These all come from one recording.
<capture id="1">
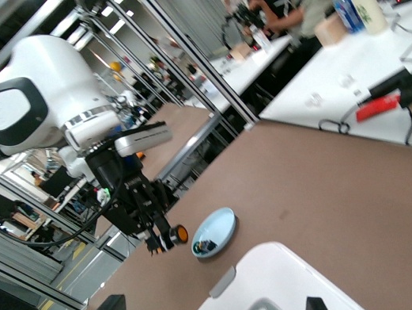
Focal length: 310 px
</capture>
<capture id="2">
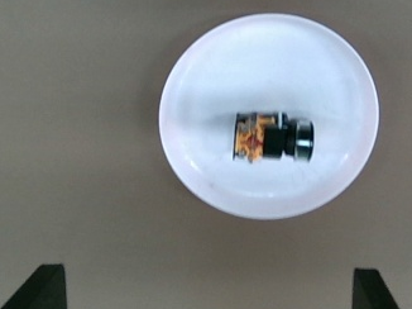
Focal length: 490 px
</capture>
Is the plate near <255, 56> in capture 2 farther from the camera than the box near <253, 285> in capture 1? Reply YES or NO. NO.
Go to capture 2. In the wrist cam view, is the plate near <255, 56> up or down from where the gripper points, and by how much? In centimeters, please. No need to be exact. Up by 7 cm.
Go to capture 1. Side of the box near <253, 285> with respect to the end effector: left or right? Right.
